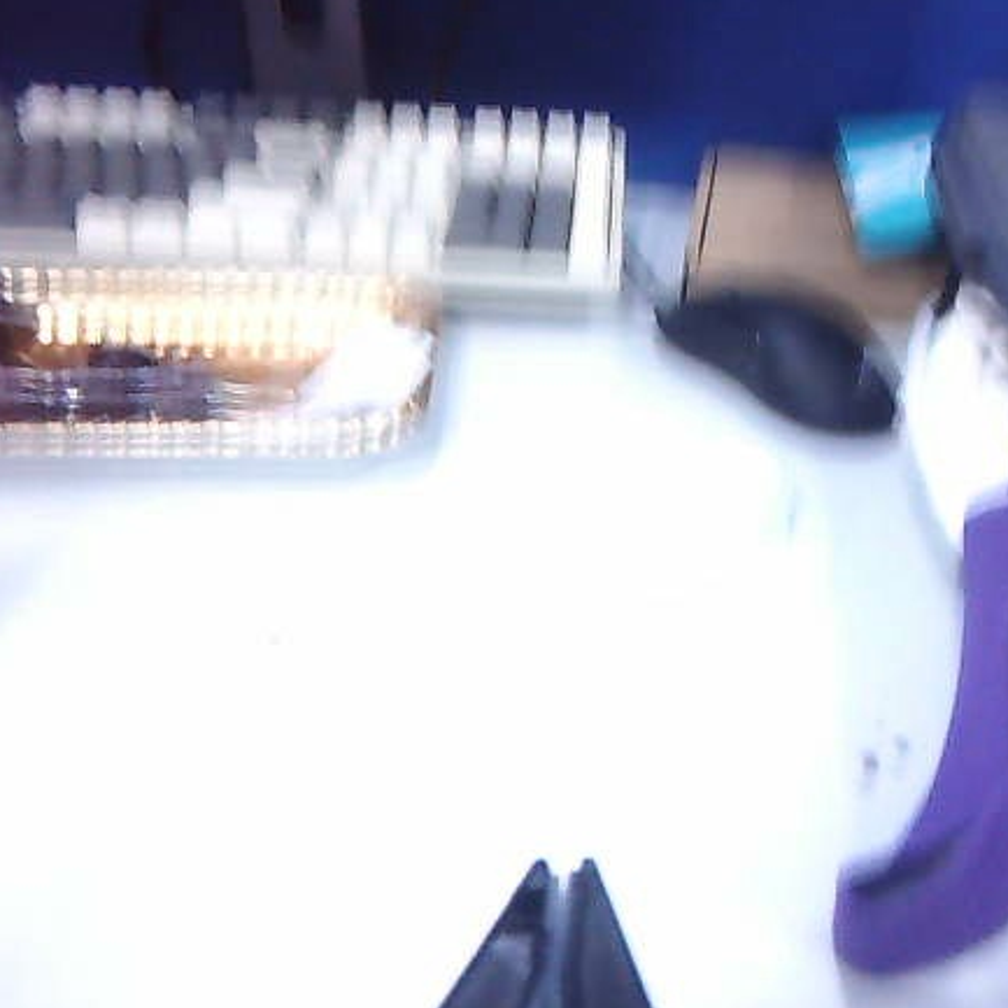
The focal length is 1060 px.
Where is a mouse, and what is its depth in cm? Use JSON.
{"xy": [785, 355], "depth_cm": 43.9}
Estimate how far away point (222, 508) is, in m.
0.364
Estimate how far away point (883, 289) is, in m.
0.515
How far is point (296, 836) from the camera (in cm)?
25.7
